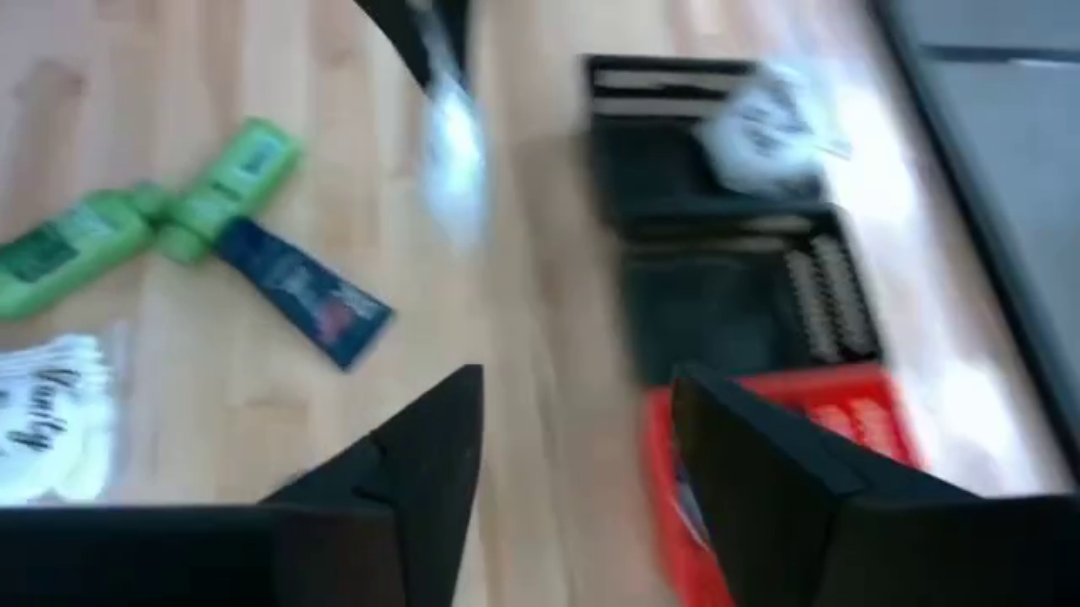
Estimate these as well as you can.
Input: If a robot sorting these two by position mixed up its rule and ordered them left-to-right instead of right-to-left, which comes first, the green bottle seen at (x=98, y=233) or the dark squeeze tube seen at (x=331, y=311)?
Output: the green bottle
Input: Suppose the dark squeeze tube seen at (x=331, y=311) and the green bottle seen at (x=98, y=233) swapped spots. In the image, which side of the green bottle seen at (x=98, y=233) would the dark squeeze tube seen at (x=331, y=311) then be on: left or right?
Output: left
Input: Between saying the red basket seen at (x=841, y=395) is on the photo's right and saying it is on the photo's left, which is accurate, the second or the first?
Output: the first
